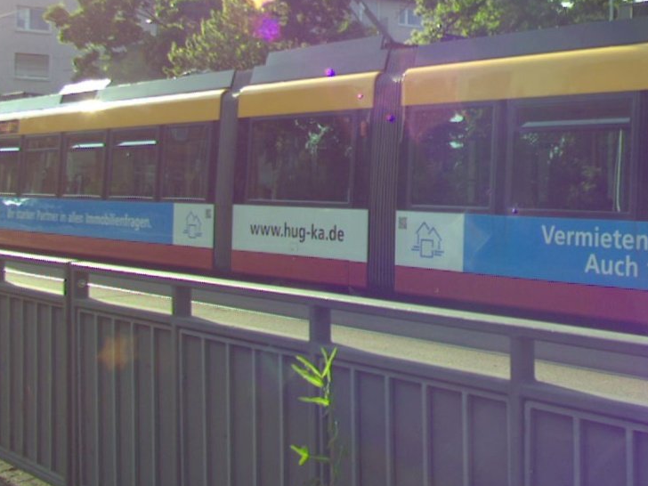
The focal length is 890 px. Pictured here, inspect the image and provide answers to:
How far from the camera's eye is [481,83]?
985 centimetres

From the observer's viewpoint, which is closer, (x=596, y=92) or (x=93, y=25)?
(x=596, y=92)

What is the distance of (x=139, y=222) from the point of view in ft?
50.7

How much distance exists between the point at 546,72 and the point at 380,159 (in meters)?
2.69

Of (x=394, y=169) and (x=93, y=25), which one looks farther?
(x=93, y=25)

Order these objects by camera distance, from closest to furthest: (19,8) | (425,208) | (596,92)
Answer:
(596,92), (425,208), (19,8)

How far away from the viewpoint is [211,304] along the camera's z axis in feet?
40.2

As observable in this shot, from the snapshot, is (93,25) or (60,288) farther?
(93,25)

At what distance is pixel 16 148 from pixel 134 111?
9.25 metres

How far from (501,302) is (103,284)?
7.51 meters

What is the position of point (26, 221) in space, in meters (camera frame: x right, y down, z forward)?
(-5.89, -0.48, 18.89)

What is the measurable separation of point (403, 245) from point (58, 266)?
32.2 ft

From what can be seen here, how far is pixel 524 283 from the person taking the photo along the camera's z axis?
30.8 feet

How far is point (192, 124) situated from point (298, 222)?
3.10 meters

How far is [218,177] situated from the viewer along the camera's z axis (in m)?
13.8

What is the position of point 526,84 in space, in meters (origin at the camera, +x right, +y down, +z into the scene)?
(2.20, -1.67, 9.36)

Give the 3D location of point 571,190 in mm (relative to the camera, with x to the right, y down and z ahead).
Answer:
(3296, -657, 11489)

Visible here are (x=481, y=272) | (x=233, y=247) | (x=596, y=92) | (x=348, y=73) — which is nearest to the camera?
(x=596, y=92)

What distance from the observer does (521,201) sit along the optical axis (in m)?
9.49

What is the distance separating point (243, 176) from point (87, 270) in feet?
18.4

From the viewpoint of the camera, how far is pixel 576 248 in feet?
29.2

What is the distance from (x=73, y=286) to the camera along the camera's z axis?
1481 centimetres

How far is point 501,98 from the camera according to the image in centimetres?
962
